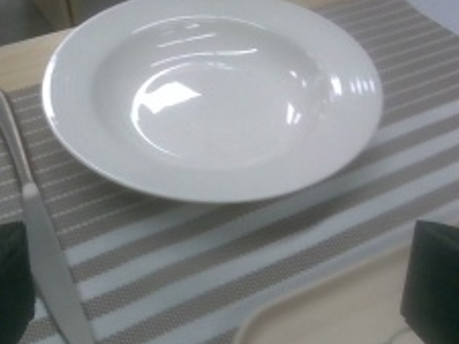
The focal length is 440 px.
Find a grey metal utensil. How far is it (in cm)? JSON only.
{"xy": [49, 271], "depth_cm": 22.8}
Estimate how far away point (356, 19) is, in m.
0.373
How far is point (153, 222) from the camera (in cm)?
24.8
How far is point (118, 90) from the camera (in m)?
0.300
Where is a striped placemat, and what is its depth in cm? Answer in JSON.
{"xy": [179, 265], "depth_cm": 23.1}
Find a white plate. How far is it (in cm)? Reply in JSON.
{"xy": [212, 88], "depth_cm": 31.1}
